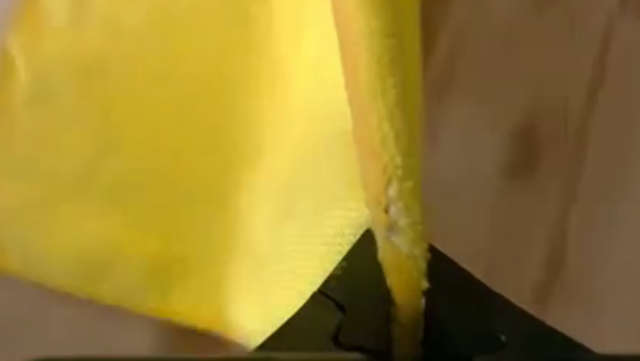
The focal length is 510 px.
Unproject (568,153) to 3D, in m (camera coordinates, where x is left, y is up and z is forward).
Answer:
(-0.138, 0.015, 0.270)

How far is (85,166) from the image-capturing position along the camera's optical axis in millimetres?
295

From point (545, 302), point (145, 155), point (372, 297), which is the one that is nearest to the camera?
point (372, 297)

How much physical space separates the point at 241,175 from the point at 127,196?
6.5 centimetres

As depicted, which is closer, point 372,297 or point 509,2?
point 372,297

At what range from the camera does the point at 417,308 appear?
3.09 inches

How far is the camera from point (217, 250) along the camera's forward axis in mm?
278

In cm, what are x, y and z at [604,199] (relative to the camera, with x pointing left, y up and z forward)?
(-15.3, -1.0, 26.2)

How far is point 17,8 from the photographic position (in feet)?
1.078

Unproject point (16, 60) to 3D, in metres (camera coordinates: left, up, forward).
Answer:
(0.184, 0.073, 0.314)

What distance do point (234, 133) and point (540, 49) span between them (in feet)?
0.604

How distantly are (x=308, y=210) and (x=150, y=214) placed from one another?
8.9 centimetres

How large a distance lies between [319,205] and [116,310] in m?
0.124

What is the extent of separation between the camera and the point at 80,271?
28.6cm

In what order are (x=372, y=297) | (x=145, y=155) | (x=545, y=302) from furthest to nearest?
(x=145, y=155) > (x=545, y=302) > (x=372, y=297)

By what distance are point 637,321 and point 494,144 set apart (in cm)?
11.5

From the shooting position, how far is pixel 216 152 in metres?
0.289

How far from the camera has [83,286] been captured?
0.931 ft

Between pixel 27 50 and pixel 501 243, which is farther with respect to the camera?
pixel 27 50

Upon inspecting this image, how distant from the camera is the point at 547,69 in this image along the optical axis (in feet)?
0.926

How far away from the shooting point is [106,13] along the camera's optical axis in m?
0.311

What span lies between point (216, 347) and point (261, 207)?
0.251ft
